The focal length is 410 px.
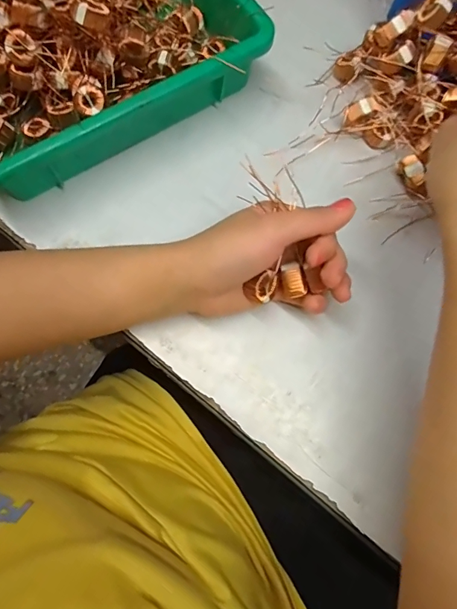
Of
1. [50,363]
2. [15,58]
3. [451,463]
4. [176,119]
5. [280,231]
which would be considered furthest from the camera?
[50,363]

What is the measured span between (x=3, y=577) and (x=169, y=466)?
7.56 inches

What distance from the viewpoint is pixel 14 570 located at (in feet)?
0.634

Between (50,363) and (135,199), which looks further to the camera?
(50,363)

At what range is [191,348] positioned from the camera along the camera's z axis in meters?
0.301

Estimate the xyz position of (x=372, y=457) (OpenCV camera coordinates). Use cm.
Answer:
(9.8, 10.3, 29.3)

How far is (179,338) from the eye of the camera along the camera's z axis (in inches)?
11.95

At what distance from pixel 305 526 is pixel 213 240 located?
363mm

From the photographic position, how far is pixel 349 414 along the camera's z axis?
30.0 centimetres

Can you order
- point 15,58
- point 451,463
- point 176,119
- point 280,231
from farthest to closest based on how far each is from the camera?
point 176,119, point 15,58, point 280,231, point 451,463

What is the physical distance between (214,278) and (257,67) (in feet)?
0.741

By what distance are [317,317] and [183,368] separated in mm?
106

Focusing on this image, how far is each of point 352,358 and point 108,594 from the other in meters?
0.208

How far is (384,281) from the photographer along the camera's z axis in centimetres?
31.9

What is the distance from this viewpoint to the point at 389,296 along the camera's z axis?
31.4 cm

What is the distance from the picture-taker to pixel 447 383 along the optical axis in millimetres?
213

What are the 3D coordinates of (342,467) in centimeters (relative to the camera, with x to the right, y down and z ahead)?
(7.6, 10.9, 29.1)

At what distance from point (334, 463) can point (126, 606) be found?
15.0cm

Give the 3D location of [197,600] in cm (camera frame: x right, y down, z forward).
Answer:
(-2.0, 18.8, 27.7)

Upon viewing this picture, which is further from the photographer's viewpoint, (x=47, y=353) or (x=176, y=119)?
(x=47, y=353)

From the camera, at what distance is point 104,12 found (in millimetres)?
252

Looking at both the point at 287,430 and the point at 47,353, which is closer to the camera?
the point at 287,430

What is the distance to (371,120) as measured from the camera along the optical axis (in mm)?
332
